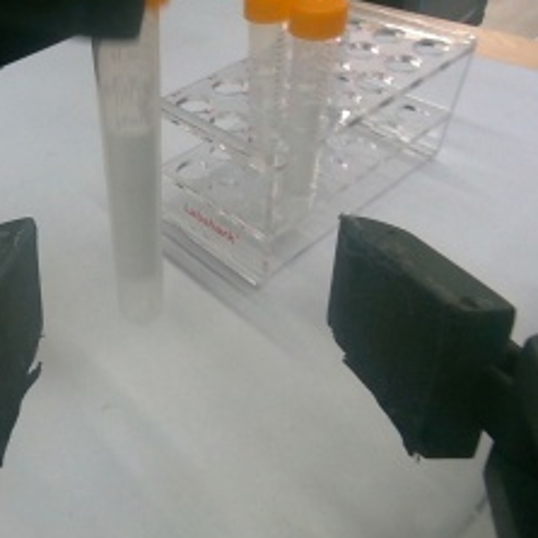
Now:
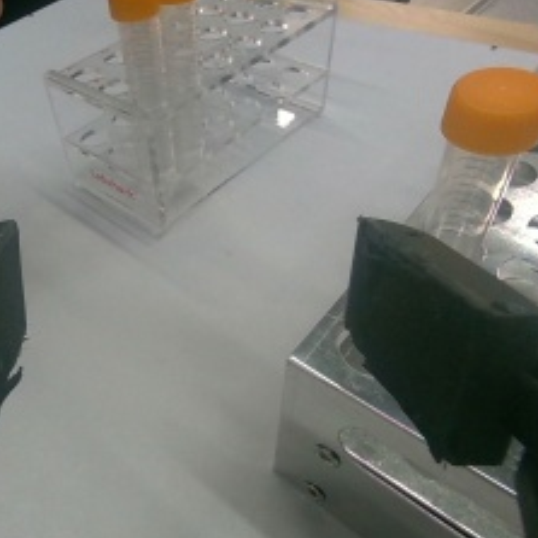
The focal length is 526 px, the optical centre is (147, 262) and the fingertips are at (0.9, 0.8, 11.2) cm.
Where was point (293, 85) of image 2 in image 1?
[410, 126]
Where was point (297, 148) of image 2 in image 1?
[409, 196]
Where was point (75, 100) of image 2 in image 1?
[181, 130]
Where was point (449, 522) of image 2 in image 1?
out of view
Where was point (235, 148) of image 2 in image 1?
[348, 195]
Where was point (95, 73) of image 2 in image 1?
[202, 102]
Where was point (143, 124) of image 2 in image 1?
[257, 165]
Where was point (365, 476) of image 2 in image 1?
out of view
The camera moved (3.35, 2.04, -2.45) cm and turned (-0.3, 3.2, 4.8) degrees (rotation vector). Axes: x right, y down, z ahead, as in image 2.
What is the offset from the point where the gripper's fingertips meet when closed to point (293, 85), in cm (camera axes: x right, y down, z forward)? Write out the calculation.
Match in image 1: (410, 126)
Lens distortion: small
Corrected for the turn = (410, 126) rotated by (0.3, -3.2, -4.8) degrees = (363, 107)
Shift in x = 363 - 293 = 70 px
Pixels from centre = 363 - 147 = 216 px
Depth = (focal length · move right - pixels from centre · move ahead) / shift = (526 · 3.35 - 216 · (-2.45)) / 70 = (1762.1 - (-529.2)) / 70 = 2291.3 / 70 = 32.7 cm
Right of the camera = (x - centre x) · depth / focal length = (293 - 147) · 32.7 / 526 = 9.1 cm
Down from the camera = (y - centre y) · depth / focal length = (85 - 262) · 32.7 / 526 = -11.0 cm
From the fingertips = (right, down, depth) - fingertips = (9.1, -11.0, 32.7) - (0.9, 0.8, 11.2) = (8.2, -11.8, 21.5) cm
Between the fingers? no
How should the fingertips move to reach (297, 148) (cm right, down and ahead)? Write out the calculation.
Match in image 1: (409, 196)
Lens distortion: small
Corrected for the turn = (409, 196) rotated by (0.3, -3.2, -4.8) degrees = (367, 175)
Shift in x = 367 - 297 = 70 px
Pixels from centre = 367 - 147 = 220 px
Depth = (focal length · move right - pixels from centre · move ahead) / shift = (526 · 3.35 - 220 · (-2.45)) / 70 = (1762.1 - (-539)) / 70 = 2301.1 / 70 = 32.9 cm
Right of the camera = (x - centre x) · depth / focal length = (297 - 147) · 32.9 / 526 = 9.4 cm
Down from the camera = (y - centre y) · depth / focal length = (148 - 262) · 32.9 / 526 = -7.1 cm
From the fingertips = (right, down, depth) - fingertips = (9.4, -7.1, 32.9) - (0.9, 0.8, 11.2) = (8.5, -7.9, 21.7) cm
Between the fingers? no
